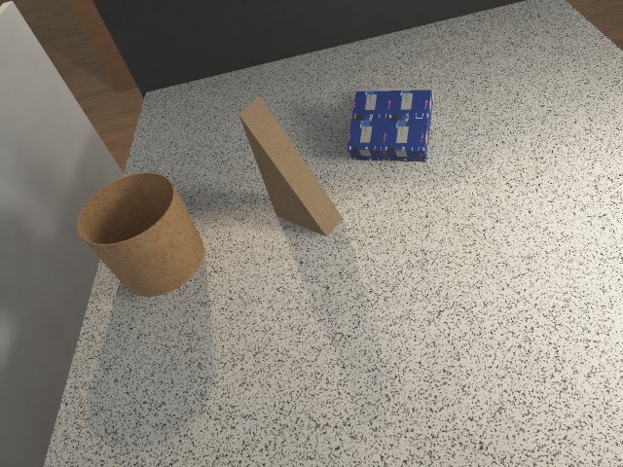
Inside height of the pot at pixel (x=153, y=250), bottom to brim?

11.4 centimetres

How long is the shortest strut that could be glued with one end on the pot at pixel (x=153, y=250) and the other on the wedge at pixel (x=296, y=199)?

11.7 centimetres

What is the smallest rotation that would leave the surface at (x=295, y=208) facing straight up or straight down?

90°

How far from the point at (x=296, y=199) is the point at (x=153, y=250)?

20.4 centimetres

